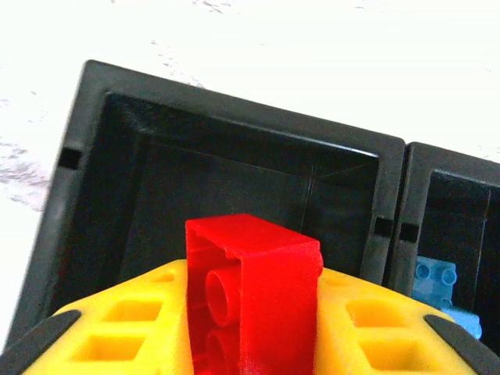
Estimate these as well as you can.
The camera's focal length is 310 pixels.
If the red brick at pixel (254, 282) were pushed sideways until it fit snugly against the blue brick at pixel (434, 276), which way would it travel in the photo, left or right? Right
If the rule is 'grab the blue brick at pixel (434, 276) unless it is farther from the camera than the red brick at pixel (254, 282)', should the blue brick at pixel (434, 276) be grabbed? No
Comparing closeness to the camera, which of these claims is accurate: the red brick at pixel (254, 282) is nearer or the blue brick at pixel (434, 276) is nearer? The red brick is nearer
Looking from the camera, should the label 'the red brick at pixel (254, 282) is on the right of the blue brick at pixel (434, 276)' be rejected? Yes
